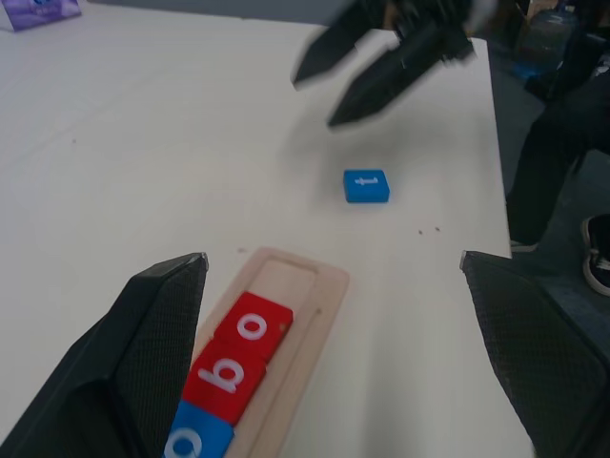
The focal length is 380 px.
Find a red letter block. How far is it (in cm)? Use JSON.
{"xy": [225, 376], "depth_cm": 15.4}
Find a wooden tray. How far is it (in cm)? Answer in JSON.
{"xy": [308, 286], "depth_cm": 21.4}
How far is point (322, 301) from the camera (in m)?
0.21
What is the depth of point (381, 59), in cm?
23.4
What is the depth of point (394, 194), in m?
0.28
